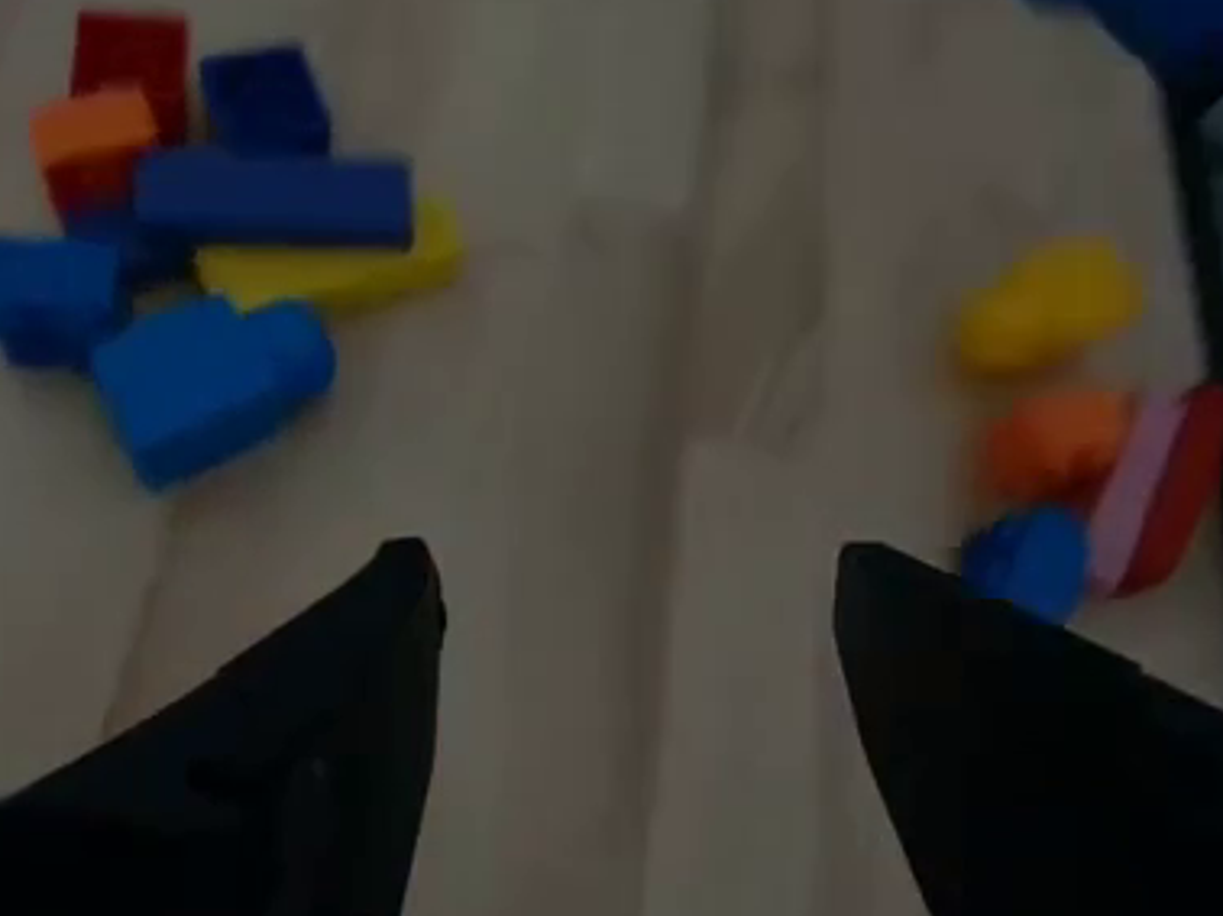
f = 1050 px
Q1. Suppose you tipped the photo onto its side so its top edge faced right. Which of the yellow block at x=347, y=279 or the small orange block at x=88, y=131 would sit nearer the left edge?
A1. The yellow block.

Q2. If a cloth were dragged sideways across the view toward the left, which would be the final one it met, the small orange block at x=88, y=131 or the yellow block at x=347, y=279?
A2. The small orange block.

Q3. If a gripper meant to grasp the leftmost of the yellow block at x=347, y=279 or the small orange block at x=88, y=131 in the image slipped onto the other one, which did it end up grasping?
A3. The yellow block.

